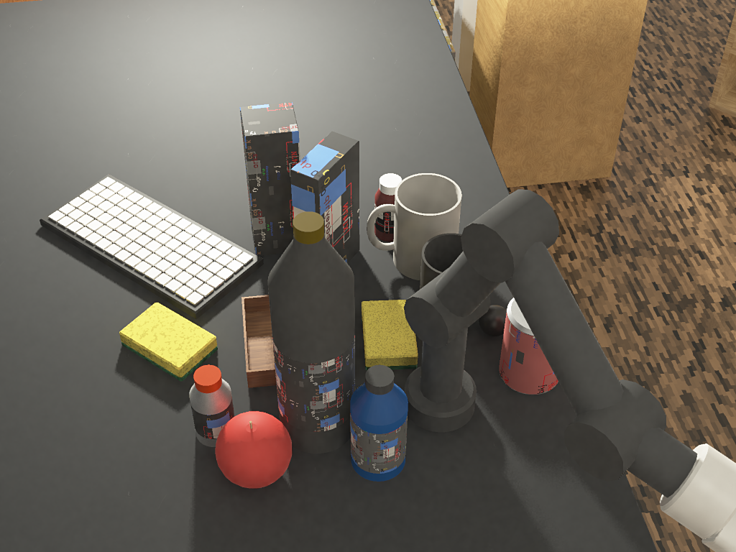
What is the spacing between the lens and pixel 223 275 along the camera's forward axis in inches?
54.25

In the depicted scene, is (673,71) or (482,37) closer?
(482,37)

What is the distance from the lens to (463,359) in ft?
3.836

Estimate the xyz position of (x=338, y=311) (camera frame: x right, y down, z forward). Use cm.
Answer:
(-3.0, 3.6, 104.6)

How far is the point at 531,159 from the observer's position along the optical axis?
2709mm

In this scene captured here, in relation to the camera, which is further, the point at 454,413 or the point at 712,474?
the point at 454,413

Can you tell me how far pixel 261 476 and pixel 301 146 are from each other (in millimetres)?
644

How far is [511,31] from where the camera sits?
2.430 meters

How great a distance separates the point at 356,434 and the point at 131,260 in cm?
44.9

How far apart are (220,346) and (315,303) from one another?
316 millimetres

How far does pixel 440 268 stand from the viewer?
135.5cm

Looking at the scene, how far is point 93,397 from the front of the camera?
1.250 metres

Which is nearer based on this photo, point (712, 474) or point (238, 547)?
point (712, 474)

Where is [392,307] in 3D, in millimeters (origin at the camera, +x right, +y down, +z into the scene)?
(31, 40, 1326)

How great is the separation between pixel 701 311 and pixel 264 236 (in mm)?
1388

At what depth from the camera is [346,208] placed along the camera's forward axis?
1.352m

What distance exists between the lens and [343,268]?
1.046 meters
